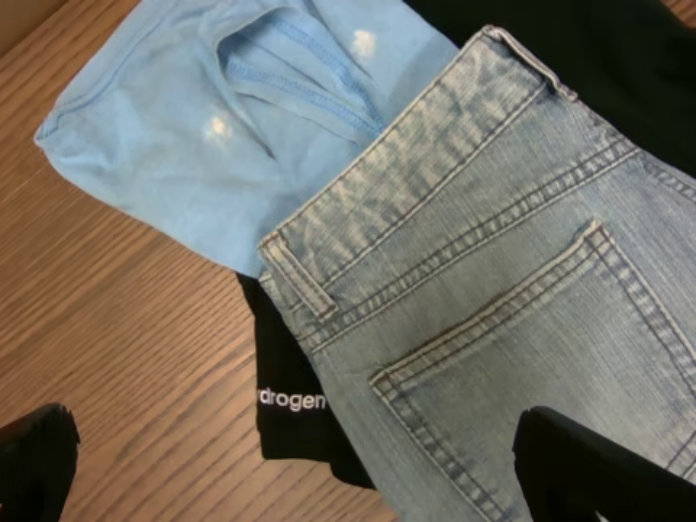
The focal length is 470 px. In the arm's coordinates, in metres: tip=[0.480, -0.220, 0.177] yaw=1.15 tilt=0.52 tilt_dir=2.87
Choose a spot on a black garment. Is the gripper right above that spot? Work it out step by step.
Black garment: pixel (300, 429)
Where the gripper would land: (320, 352)
Offset right in the image ~ -0.011 m
Offset up in the image ~ -0.044 m
Image right, in the arm's axes = (cos(yaw), sin(yaw)) = (cos(1.15), sin(1.15)) = (0.408, 0.913)
Image up, in the arm's axes = (-sin(yaw), cos(yaw)) = (-0.913, 0.408)
Move = offset right * image right + offset up * image up = -0.011 * (0.408, 0.913) + (-0.044) * (-0.913, 0.408) = (0.036, -0.028) m
New position = tip + move = (0.480, -0.220) + (0.036, -0.028) = (0.516, -0.248) m
Length of the move = sqrt(0.036**2 + (-0.028)**2) = 0.046 m
Lined up (within 0.02 m)? 0.046 >= 0.02, so no
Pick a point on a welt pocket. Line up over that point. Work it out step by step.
Welt pocket: pixel (574, 347)
Where the gripper would land: (320, 352)
Offset right in the image ~ 0.120 m
Offset up in the image ~ 0.006 m
Image right, in the arm's axes = (cos(yaw), sin(yaw)) = (cos(1.15), sin(1.15)) = (0.408, 0.913)
Image up, in the arm's axes = (-sin(yaw), cos(yaw)) = (-0.913, 0.408)
Move = offset right * image right + offset up * image up = 0.120 * (0.408, 0.913) + 0.006 * (-0.913, 0.408) = (0.043, 0.112) m
New position = tip + move = (0.480, -0.220) + (0.043, 0.112) = (0.523, -0.108) m
Length of the move = sqrt(0.043**2 + 0.112**2) = 0.120 m
Lined up to begin with (within 0.02 m)? 0.120 >= 0.02, so no
